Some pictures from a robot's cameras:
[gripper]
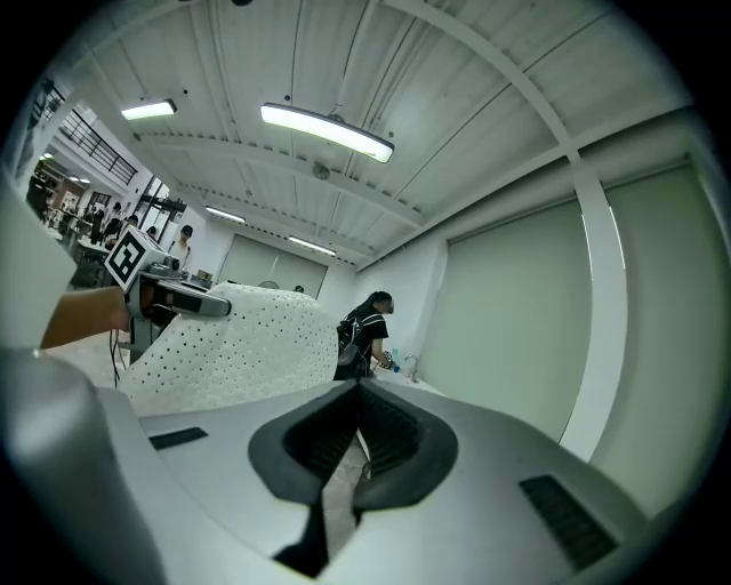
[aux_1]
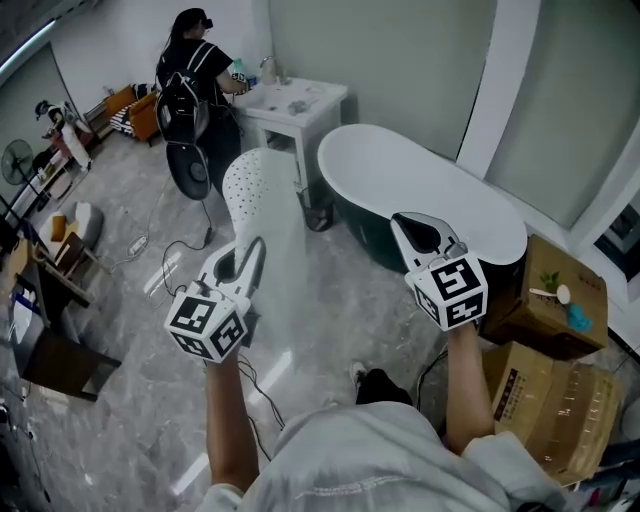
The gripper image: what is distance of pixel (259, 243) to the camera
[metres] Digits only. 4.44
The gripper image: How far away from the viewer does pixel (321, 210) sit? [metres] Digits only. 2.93
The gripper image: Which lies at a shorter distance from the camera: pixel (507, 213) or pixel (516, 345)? pixel (516, 345)
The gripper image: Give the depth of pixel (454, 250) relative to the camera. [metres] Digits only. 2.01
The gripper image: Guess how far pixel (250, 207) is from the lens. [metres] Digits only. 3.17
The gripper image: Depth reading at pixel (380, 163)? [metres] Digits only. 1.63
